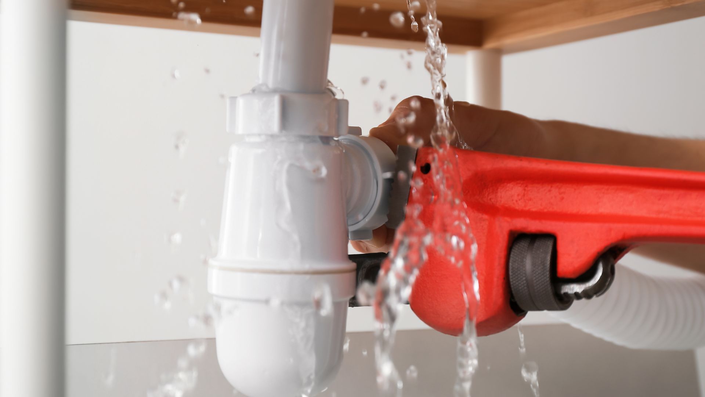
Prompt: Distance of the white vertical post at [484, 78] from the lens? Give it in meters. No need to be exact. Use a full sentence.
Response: The distance from the camera to the white vertical post at [484, 78] is 0.77 meters.

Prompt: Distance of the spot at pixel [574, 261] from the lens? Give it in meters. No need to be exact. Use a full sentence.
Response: The distance from the camera to the spot at pixel [574, 261] is 0.42 meters.

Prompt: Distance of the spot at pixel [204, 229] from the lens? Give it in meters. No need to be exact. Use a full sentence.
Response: The distance from the camera to the spot at pixel [204, 229] is 0.80 meters.

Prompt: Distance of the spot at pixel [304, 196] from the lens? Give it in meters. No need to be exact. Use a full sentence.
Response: The distance from the camera to the spot at pixel [304, 196] is 0.38 meters.

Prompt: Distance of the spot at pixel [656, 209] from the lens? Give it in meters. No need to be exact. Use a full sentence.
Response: The distance from the camera to the spot at pixel [656, 209] is 0.42 meters.

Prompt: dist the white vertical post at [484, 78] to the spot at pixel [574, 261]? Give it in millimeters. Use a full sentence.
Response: As the crow flies, the white vertical post at [484, 78] to the spot at pixel [574, 261] is 371 millimeters.

